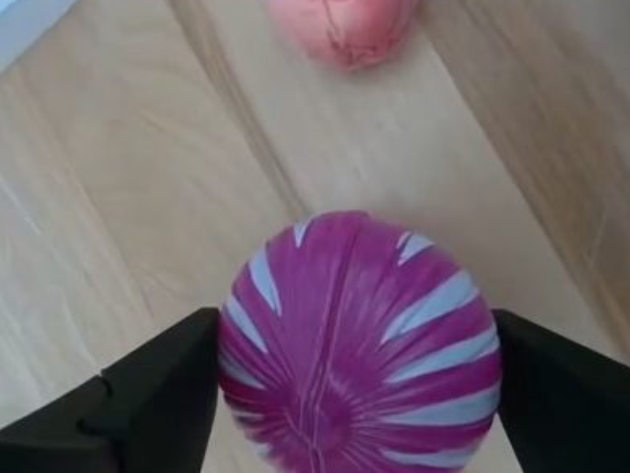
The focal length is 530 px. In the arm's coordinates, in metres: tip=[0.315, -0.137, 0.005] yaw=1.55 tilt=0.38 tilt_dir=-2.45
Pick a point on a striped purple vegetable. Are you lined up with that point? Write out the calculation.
Striped purple vegetable: pixel (361, 364)
Going straight down, the gripper lands at: (361, 338)
Gap right in the picture ≈ 0.004 m
Gap up in the picture ≈ 0.001 m
Picture right, in the arm's axes = (cos(yaw), sin(yaw)) = (cos(1.55), sin(1.55)) = (0.021, 1.000)
Picture up, in the arm's axes = (-sin(yaw), cos(yaw)) = (-1.000, 0.021)
Move = gap right · picture right + gap up · picture up = 0.004 · (0.021, 1.000) + 0.001 · (-1.000, 0.021) = (-0.001, 0.004) m
Goal = tip + move = (0.315, -0.137) + (-0.001, 0.004) = (0.314, -0.133) m
Length of the move = √((-0.001)² + 0.004²) = 0.004 m
Lined up (within 0.02 m)? 0.004 < 0.02, so yes
